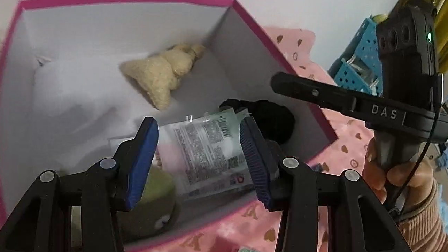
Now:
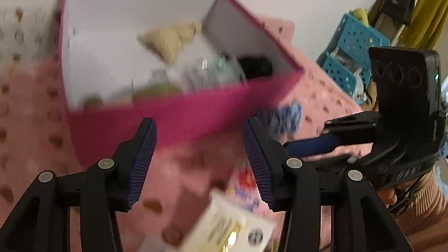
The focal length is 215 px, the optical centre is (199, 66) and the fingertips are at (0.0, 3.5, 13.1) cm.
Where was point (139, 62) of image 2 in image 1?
[122, 105]
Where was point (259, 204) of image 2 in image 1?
out of view
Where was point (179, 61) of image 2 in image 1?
[173, 104]
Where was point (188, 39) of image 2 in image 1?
[186, 72]
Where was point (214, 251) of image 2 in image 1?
out of view
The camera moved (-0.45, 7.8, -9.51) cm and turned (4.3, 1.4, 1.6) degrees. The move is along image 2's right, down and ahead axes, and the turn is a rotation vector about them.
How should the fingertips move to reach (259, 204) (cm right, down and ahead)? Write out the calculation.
Match in image 1: out of view, so can't triangulate
Depth: about 19.7 cm
Right of the camera: about 6.6 cm
Down from the camera: about 15.3 cm
From the fingertips = (right, down, depth) - fingertips = (6.6, 15.3, 19.7) - (0.0, 3.5, 13.1) = (6.6, 11.8, 6.6) cm
Would the fingertips close on that exact spot? no
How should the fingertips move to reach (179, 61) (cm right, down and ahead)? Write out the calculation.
Match in image 1: (173, 104)
Lens distortion: small
Corrected for the turn = (173, 104) rotated by (-4.3, -1.4, -1.6) degrees = (168, 122)
Shift in y = 122 - 61 = 61 px
Pixels from centre = 122 - 66 = 56 px
Depth = (focal length * move down - pixels from centre * move ahead) / shift = (215 * 7.8 - 56 * (-9.51)) / 61 = (1677 - (-532.56)) / 61 = 2209.56 / 61 = 36.2 cm
Right of the camera: about -3.3 cm
Down from the camera: about -1.0 cm
From the fingertips = (right, down, depth) - fingertips = (-3.3, -1.0, 36.2) - (0.0, 3.5, 13.1) = (-3.3, -4.5, 23.1) cm
Would the fingertips close on that exact spot? no
